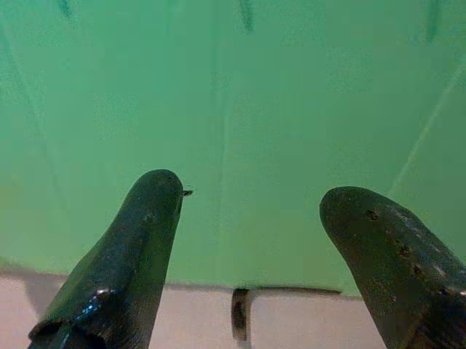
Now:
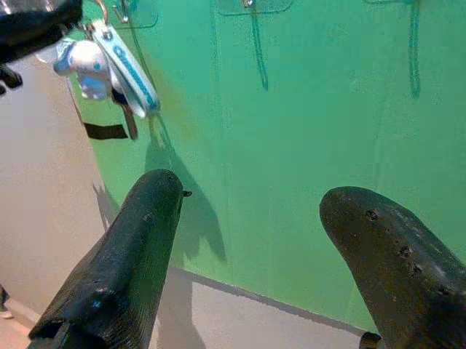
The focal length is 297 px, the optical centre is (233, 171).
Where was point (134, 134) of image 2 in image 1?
out of view
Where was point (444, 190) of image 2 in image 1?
[295, 137]
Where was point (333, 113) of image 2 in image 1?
[174, 53]
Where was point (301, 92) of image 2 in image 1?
[128, 23]
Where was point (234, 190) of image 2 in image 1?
[66, 161]
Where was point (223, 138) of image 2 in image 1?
[34, 91]
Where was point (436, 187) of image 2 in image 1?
[288, 135]
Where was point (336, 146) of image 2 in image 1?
[183, 95]
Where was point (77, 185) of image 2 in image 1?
out of view
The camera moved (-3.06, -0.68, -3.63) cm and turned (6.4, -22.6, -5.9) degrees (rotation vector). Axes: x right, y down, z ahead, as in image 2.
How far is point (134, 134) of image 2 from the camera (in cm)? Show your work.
In image 1: out of view, so can't triangulate
Depth by eye ≈ 30.6 cm
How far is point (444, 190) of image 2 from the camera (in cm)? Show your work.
In image 1: (295, 137)
Lens distortion: small
Without the rotation = (295, 137) rotated by (-6.4, 22.6, 5.9) degrees = (438, 182)
Parallax in y = 182 - 190 = -8 px, too small to triangulate
Depth by eye ≈ 20.1 cm
